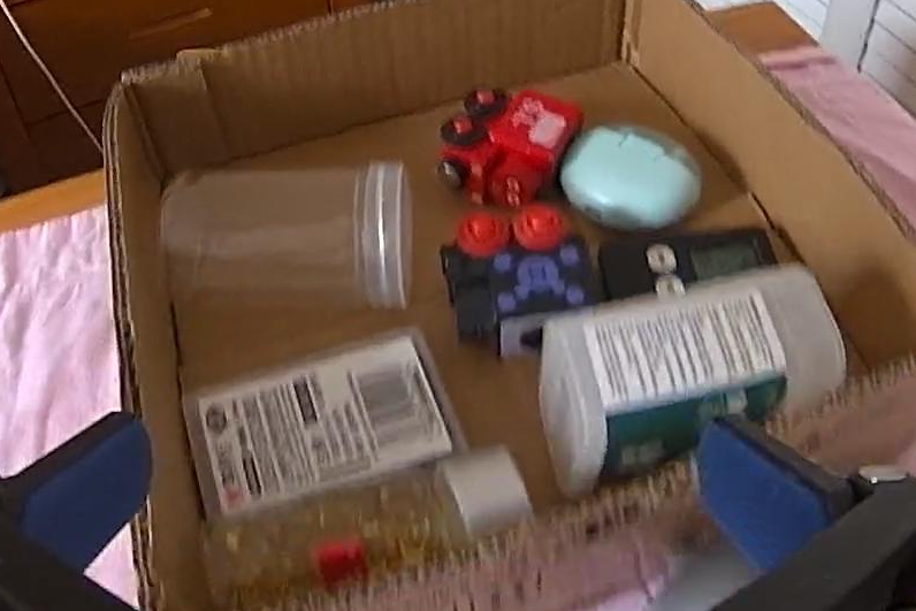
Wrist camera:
**Question:** Which horizontal direction in the frame leads the red toy located at (511, 143) to the cardboard box located at (666, 45)?
A) left
B) right
**Answer:** B

**Question:** Express, in the camera's frame, the shift needed to bring the cardboard box located at (666, 45) to the location of the white packet located at (321, 419): left/right, up/down, forward/back.
A) right 14.9 centimetres / up 14.8 centimetres / back 11.0 centimetres
B) right 14.9 centimetres / down 14.8 centimetres / back 11.0 centimetres
C) left 14.9 centimetres / up 14.8 centimetres / back 11.0 centimetres
D) left 14.9 centimetres / down 14.8 centimetres / back 11.0 centimetres
**Answer:** D

**Question:** For the yellowish bottle, the stationary target, which direction must the cardboard box located at (666, 45) be moved horizontally in the image?
A) left
B) right
**Answer:** A

**Question:** Toward the yellowish bottle: does the cardboard box located at (666, 45) go closer to the camera or farther from the camera?
A) closer
B) farther
**Answer:** A

**Question:** Across the image, toward the mint case located at (632, 172), which way does the white packet need to go? Left or right?
A) right
B) left
**Answer:** A

**Question:** To put the mint case located at (632, 172) at the dark blue toy located at (523, 281), which way in the frame must it move? Pick up or down.
A) down
B) up
**Answer:** A

**Question:** Toward the dark blue toy located at (523, 281): must the cardboard box located at (666, 45) shift left or right in the frame?
A) right
B) left
**Answer:** B

**Question:** to bring the mint case located at (632, 172) to the yellowish bottle, closer to camera or farther from camera?
A) farther
B) closer
**Answer:** B

